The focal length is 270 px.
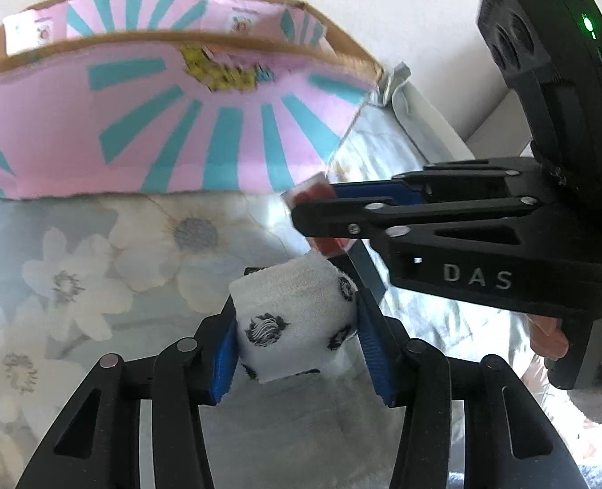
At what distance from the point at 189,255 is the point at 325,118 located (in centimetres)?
12.2

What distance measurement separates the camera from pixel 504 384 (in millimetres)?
54

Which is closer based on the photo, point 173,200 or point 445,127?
point 173,200

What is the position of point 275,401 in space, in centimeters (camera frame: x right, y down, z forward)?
(-1.2, 7.3, 11.3)

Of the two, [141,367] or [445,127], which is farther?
[445,127]

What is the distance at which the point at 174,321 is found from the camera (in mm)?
117

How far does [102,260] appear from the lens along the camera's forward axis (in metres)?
0.117

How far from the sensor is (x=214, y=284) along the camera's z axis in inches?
5.30

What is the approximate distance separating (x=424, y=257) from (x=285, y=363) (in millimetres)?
66

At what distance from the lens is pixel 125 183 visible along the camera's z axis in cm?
13.7

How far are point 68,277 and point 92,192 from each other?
0.057 meters

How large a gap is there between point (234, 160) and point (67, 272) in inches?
4.74

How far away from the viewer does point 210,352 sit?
7.5 centimetres

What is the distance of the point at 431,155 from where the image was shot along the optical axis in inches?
13.12

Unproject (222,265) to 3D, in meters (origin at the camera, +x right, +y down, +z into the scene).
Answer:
(-0.042, 0.011, 0.141)

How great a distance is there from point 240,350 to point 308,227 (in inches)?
2.49

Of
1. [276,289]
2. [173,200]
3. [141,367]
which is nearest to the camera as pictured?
[141,367]

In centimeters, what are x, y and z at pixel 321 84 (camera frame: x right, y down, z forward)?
(1.2, -9.6, 14.4)

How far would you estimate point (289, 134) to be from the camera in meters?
0.168

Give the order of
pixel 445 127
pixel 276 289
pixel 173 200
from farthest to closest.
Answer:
pixel 445 127, pixel 173 200, pixel 276 289

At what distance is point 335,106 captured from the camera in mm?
164

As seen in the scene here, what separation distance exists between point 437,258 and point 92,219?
0.567 feet
